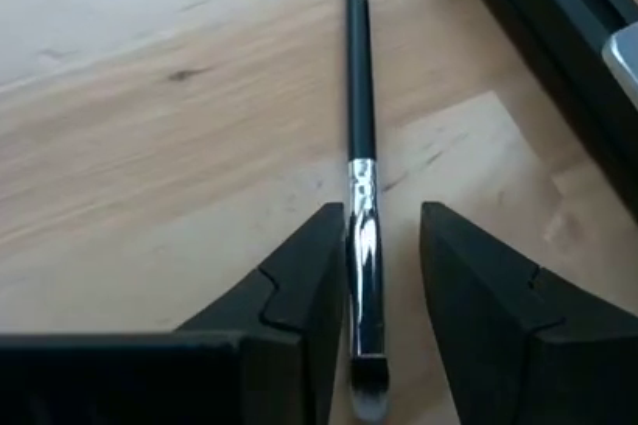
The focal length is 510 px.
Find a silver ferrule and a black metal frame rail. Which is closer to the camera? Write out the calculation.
Silver ferrule: pixel (368, 344), depth ≈ 10.0 cm
Black metal frame rail: pixel (560, 5), depth ≈ 12.2 cm
Depths: 10.0 < 12.2
Closer to the camera: silver ferrule
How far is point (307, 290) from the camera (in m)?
0.068
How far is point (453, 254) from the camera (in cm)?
8.2
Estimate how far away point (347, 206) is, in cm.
11.9
